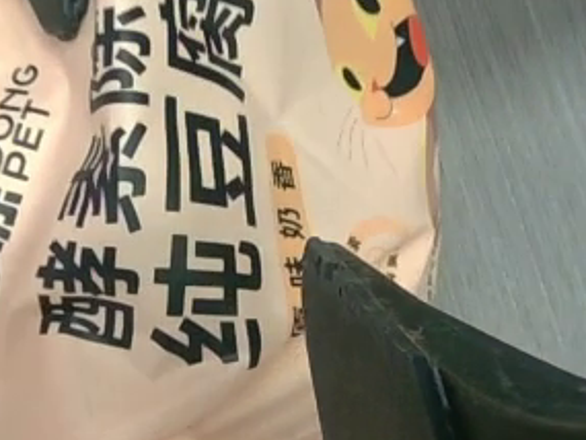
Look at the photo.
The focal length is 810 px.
Need the closer of the spot at pixel (535, 184) and the spot at pixel (227, 186) to the camera. Answer in a sentence.
In the comparison between the spot at pixel (535, 184) and the spot at pixel (227, 186), the closer to the camera is the spot at pixel (227, 186).

Need the closer of the spot at pixel (498, 284) and the spot at pixel (307, 151) to the camera. Answer in a sentence.
In the comparison between the spot at pixel (498, 284) and the spot at pixel (307, 151), the closer to the camera is the spot at pixel (307, 151).

Need the closer of the spot at pixel (239, 85) and the spot at pixel (490, 321) to the camera. Answer in a sentence.
In the comparison between the spot at pixel (239, 85) and the spot at pixel (490, 321), the closer to the camera is the spot at pixel (239, 85).

From where this photo was taken, how far away is the spot at pixel (531, 46)? [meters] Answer in a sentence.
The picture puts the spot at pixel (531, 46) at a depth of 0.346 m.

Distance of the spot at pixel (498, 284) relative to the spot at pixel (307, 151)? [meters] Answer in a sentence.
The direct distance between the spot at pixel (307, 151) and the spot at pixel (498, 284) works out to 0.154 m.

